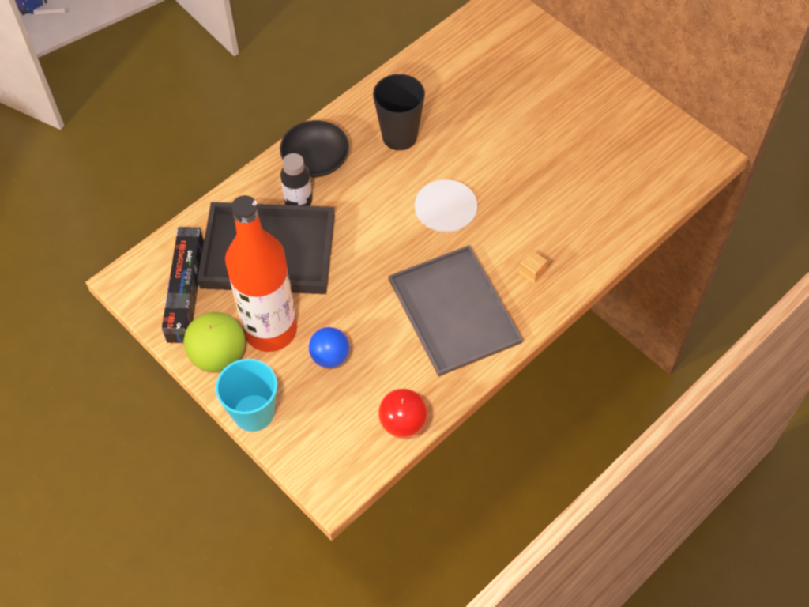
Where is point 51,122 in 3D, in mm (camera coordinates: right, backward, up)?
(-815, -2783, 419)

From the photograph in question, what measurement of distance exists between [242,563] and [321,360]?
0.781m

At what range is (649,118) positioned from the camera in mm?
1888

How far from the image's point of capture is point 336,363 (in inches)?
64.55

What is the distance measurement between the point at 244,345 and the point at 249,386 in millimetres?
59

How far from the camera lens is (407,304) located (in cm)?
171.7

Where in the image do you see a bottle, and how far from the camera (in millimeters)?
(260,280), 1523 millimeters

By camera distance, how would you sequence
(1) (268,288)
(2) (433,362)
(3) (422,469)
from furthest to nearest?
1. (3) (422,469)
2. (2) (433,362)
3. (1) (268,288)

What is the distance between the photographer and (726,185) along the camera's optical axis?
6.089 feet

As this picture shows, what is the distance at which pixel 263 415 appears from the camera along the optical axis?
1.574 meters

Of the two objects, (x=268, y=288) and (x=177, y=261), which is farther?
(x=177, y=261)

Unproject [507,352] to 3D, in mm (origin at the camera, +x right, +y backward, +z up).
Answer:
(144, -1680, -68)

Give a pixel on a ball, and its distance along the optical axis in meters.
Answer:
[329,347], 1.626 meters

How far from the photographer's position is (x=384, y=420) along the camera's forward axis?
5.186ft

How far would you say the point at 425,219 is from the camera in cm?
179.0

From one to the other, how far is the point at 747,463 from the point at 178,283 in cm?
112.5

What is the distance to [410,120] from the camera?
179.0 cm

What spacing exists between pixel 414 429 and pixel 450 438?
0.823 m

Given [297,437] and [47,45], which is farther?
[47,45]
